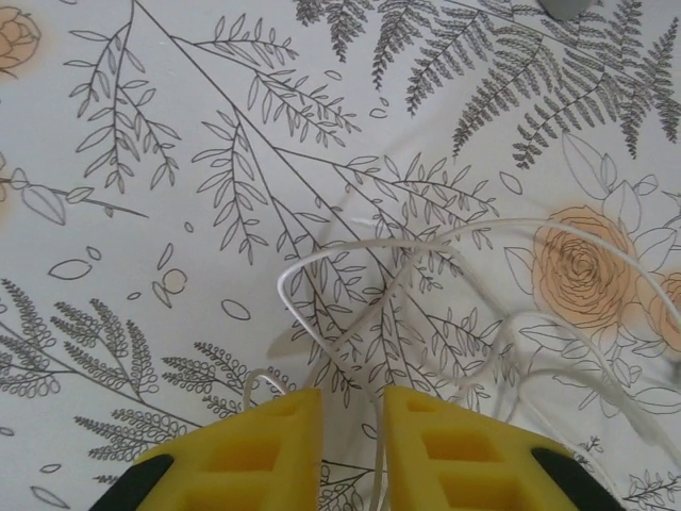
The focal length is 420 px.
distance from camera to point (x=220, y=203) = 10.7 centimetres
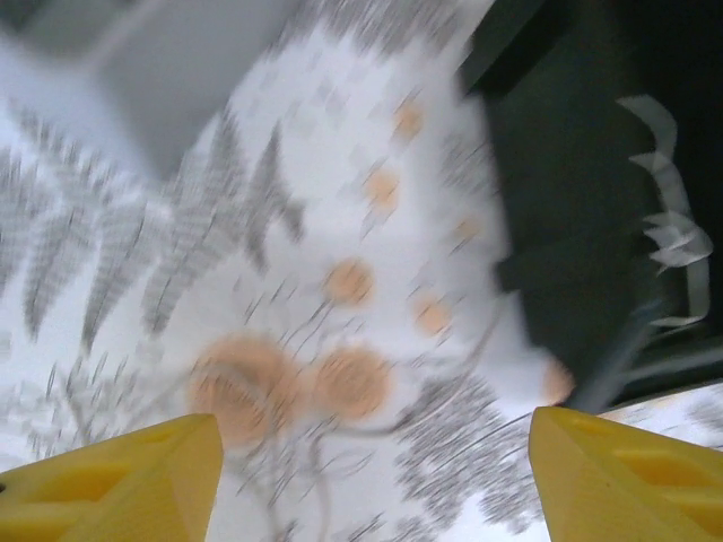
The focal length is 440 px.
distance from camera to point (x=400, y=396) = 17.7 centimetres
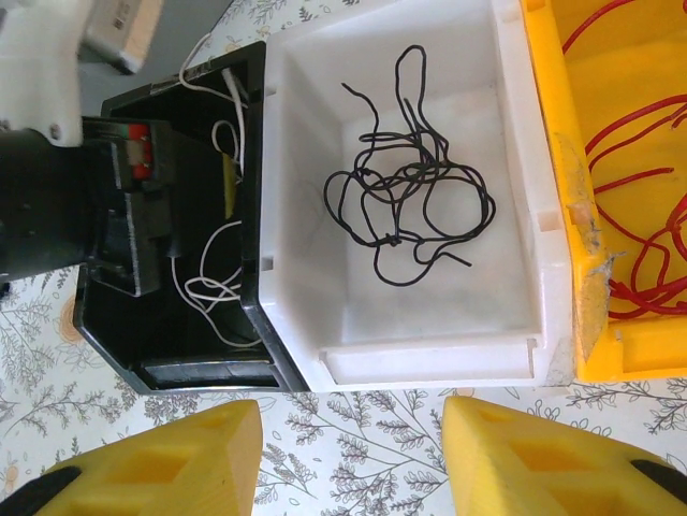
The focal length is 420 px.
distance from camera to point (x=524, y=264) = 20.9 centimetres
